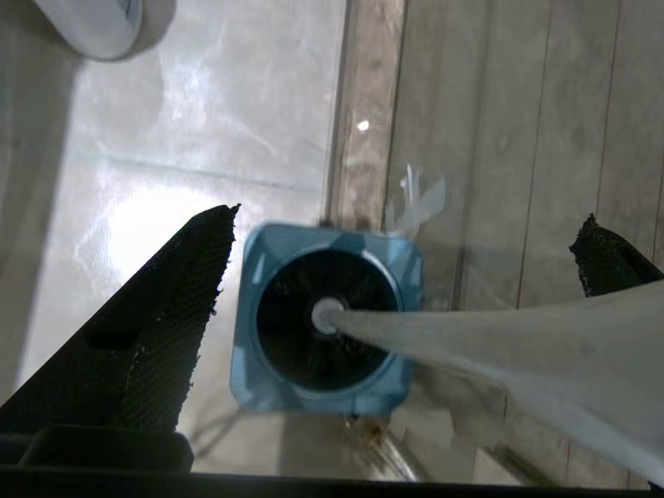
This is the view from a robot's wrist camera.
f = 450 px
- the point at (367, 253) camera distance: 24.9cm
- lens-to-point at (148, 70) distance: 40.0cm
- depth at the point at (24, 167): 38.5cm
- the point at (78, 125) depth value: 39.1cm
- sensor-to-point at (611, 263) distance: 10.5cm
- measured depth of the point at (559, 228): 44.6cm
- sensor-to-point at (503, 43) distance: 42.2cm
